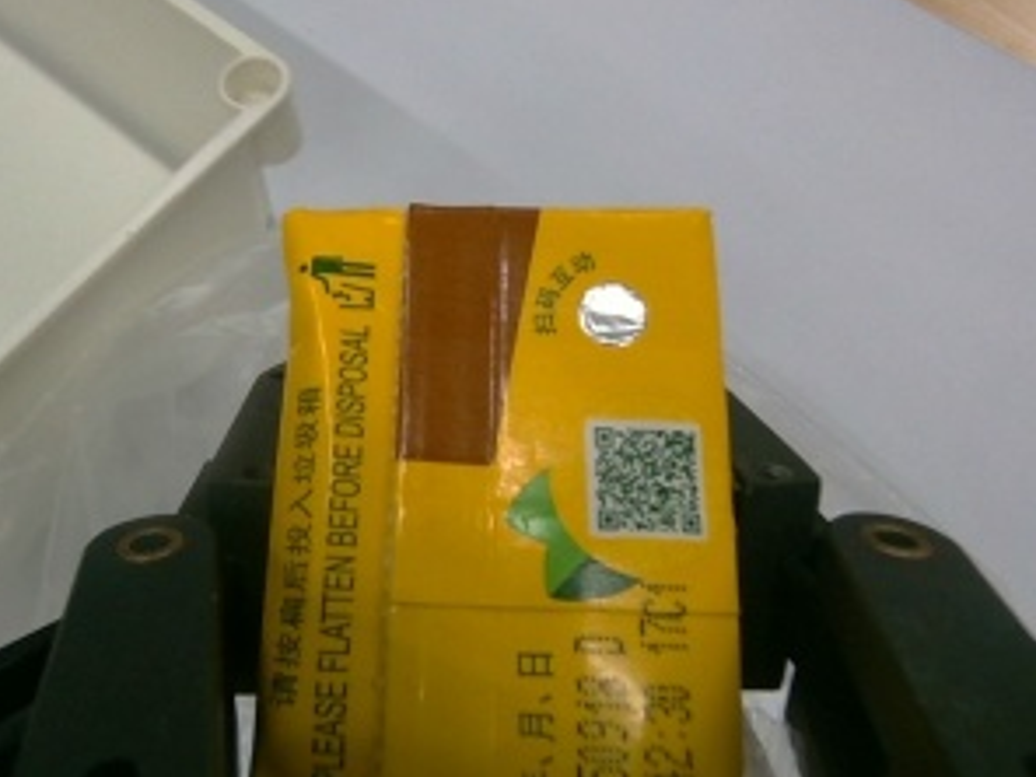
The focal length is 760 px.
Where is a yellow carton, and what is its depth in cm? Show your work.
Location: (502, 624)
Opposite edges: (274, 509), (729, 509)
Size in the image = 729 - 274 = 455 px
True size: about 4.3 cm
Distance = focal length * true size / size in the image = 760 * 4.3 / 455 = 7.2 cm
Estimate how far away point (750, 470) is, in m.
0.077
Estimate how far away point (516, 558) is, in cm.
7.1
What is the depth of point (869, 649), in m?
0.062
